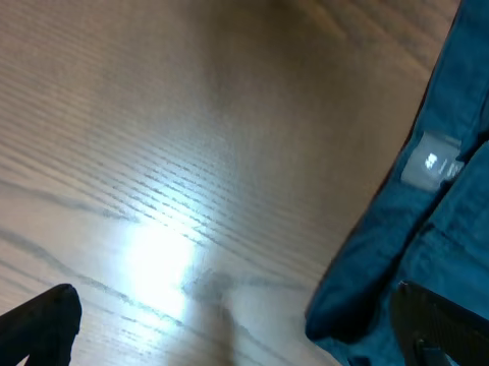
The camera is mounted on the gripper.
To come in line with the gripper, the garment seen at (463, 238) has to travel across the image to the left.
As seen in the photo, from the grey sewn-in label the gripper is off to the left.
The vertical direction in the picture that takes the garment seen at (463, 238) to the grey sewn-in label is up.
